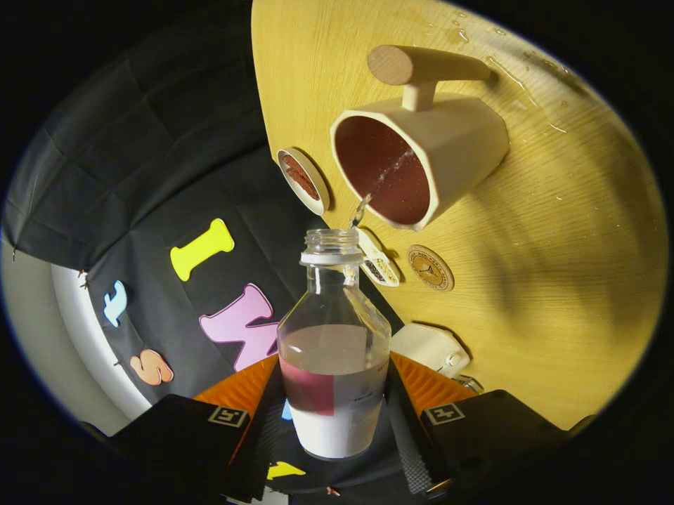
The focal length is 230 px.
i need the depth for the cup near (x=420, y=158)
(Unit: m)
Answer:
Maybe 0.085 m.
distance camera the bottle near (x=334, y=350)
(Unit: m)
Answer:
The camera is 0.096 m from the bottle near (x=334, y=350).
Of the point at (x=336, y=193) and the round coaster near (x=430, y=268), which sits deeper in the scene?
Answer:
I'd go with the point at (x=336, y=193).
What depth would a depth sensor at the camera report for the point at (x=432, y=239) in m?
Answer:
It's roughly 0.296 m from the lens.
